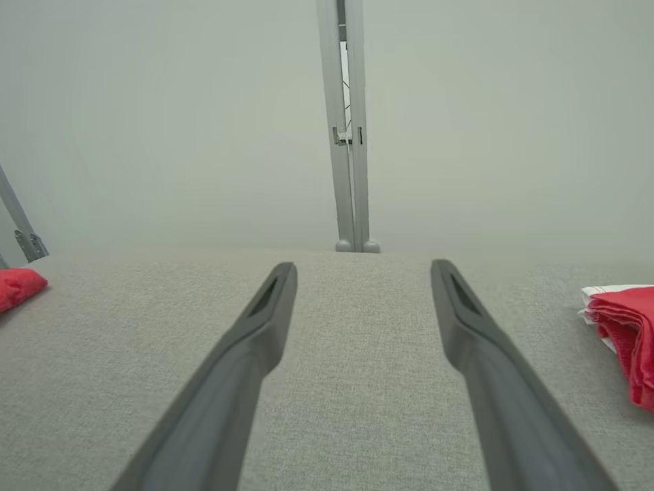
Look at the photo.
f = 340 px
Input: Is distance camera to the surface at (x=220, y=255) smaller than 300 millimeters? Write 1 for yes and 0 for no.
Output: 0
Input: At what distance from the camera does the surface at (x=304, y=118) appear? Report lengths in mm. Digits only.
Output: 703
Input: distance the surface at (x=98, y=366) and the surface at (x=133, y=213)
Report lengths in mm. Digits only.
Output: 701
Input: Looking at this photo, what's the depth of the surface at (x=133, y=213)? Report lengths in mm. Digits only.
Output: 942
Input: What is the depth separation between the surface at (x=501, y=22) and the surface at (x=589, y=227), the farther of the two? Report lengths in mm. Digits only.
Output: 111
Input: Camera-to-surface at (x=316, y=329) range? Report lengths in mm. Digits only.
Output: 352
